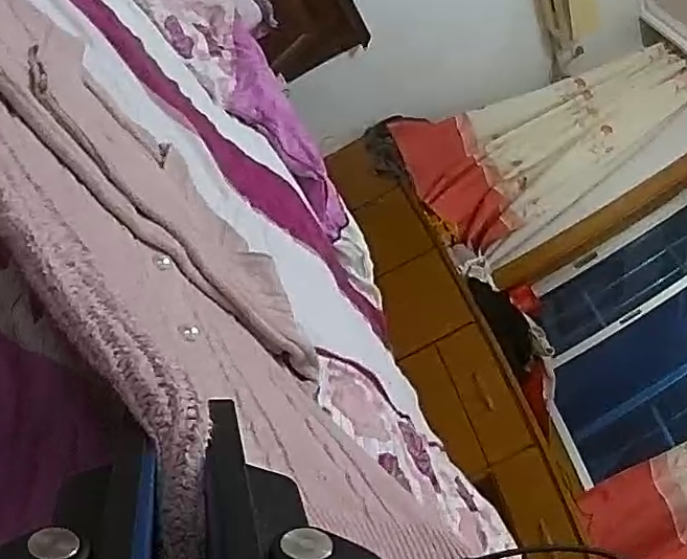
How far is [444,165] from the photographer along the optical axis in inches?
111.65

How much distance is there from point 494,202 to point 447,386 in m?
1.003

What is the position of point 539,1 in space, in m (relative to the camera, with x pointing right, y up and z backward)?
(0.981, 1.258, -2.738)

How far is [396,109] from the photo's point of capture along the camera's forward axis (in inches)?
115.77

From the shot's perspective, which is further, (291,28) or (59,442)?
(291,28)

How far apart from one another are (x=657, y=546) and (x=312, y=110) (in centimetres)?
225.2

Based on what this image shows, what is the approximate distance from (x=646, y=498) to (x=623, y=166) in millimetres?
1498

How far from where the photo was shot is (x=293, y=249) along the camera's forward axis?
35.99 inches

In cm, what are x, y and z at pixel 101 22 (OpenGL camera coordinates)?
(-26.5, 29.7, -65.6)

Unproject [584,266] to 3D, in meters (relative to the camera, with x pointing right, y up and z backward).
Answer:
(1.118, 0.051, -2.822)

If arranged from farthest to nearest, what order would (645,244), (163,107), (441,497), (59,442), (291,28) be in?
(645,244), (291,28), (441,497), (163,107), (59,442)

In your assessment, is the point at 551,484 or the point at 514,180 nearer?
the point at 551,484

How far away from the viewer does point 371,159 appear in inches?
112.50

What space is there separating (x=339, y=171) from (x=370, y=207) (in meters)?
0.285

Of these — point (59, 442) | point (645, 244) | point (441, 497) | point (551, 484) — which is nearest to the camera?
point (59, 442)

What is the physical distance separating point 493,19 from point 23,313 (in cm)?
287.2

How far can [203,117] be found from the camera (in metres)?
0.941

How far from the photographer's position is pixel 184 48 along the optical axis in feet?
3.397

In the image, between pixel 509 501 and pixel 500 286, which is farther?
pixel 500 286

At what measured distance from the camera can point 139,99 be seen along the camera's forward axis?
2.138ft

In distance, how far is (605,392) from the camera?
248.8 cm

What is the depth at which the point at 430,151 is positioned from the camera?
2.852 metres

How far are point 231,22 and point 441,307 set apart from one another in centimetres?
137.3
